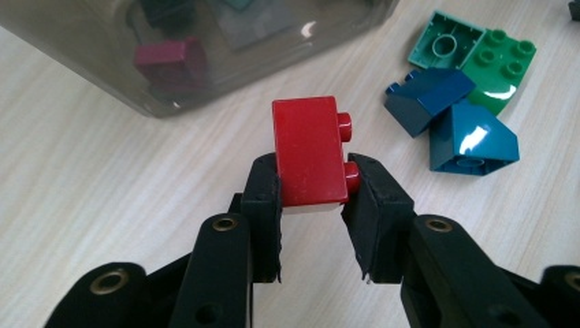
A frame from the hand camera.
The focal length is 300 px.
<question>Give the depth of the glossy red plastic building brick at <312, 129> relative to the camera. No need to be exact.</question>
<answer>Around 9 centimeters</answer>
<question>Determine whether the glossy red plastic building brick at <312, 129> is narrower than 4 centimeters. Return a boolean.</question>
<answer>True</answer>
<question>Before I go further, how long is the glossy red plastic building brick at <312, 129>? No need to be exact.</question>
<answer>Around 3 centimeters</answer>
